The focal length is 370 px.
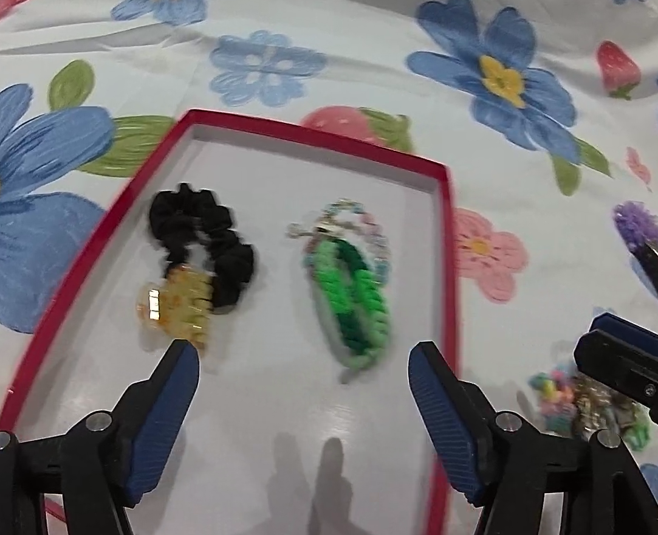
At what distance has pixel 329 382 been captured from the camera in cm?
19.4

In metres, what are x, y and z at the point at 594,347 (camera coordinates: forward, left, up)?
(0.121, -0.108, -0.033)

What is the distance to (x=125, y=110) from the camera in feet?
0.854

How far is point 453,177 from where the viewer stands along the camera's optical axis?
0.993 feet

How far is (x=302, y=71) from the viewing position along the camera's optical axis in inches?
12.99

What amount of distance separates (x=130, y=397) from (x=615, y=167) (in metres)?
0.615

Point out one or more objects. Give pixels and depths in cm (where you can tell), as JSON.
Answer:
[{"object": "purple flower clip", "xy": [637, 222]}, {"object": "beaded bracelet", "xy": [370, 228]}, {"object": "black scrunchie", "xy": [206, 240], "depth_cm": 21.4}, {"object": "green braided band", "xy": [352, 295]}]

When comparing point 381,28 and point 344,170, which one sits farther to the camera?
point 381,28

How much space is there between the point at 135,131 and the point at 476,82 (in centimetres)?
38.4

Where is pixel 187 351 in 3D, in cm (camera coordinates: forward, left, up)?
(10.4, 4.2, -2.5)

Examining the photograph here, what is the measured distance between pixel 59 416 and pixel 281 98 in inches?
12.01

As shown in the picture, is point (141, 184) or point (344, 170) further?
point (344, 170)

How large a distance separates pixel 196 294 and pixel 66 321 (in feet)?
0.262

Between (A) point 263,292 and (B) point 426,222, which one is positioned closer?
(A) point 263,292

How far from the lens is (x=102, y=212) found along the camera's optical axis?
212 millimetres

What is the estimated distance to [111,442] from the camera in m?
0.066

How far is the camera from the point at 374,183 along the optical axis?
28.4 cm

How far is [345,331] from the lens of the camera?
19.6 centimetres
